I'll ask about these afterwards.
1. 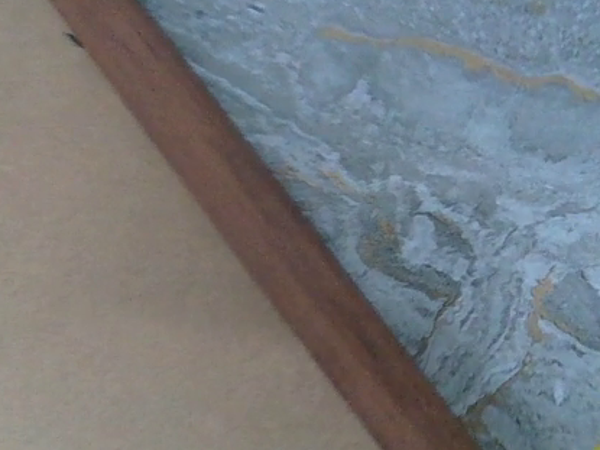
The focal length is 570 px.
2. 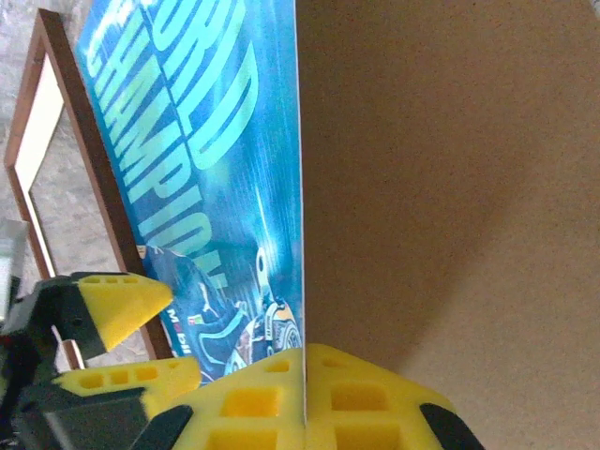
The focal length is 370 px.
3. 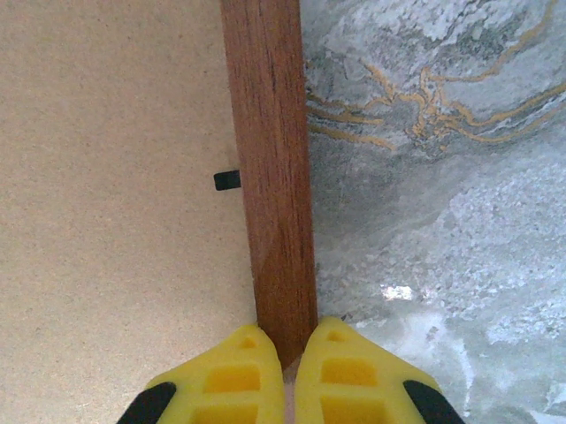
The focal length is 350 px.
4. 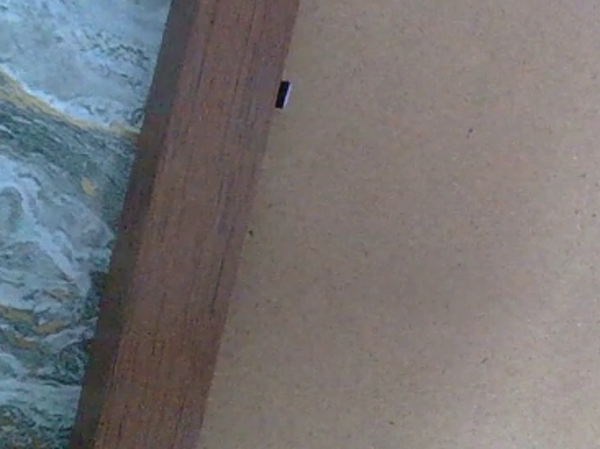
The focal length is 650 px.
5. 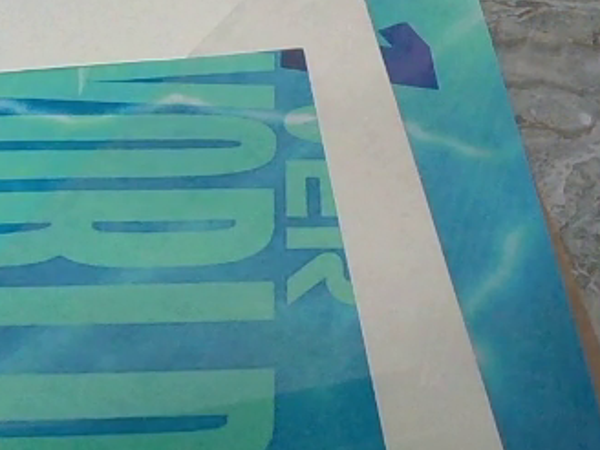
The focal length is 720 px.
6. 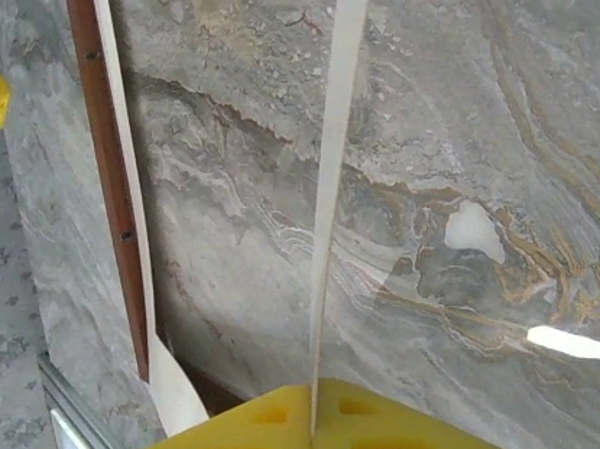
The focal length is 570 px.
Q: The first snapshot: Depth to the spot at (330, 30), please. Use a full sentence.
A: The camera's distance to the spot at (330, 30) comes out to 13.3 centimeters.
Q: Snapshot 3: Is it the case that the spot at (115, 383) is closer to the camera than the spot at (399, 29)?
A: no
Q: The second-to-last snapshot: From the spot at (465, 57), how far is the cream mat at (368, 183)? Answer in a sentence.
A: The real-world distance between the spot at (465, 57) and the cream mat at (368, 183) is approximately 6.6 centimeters.
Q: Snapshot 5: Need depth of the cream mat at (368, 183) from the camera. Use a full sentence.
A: The camera's distance to the cream mat at (368, 183) comes out to 20.1 centimeters.
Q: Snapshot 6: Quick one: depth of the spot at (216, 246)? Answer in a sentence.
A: Measured from the camera, the spot at (216, 246) is 29.8 centimeters away.
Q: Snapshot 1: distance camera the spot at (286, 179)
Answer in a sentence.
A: The picture puts the spot at (286, 179) at a depth of 13.4 centimeters.
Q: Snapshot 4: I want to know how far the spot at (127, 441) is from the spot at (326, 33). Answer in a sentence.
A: distance from the spot at (127, 441) to the spot at (326, 33) is roughly 8.1 centimeters
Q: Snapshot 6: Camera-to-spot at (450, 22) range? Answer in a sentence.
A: In camera coordinates, the spot at (450, 22) has a depth of 16.2 centimeters.
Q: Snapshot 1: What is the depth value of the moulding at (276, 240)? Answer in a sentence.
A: The range from the camera to the moulding at (276, 240) is 12.3 centimeters.
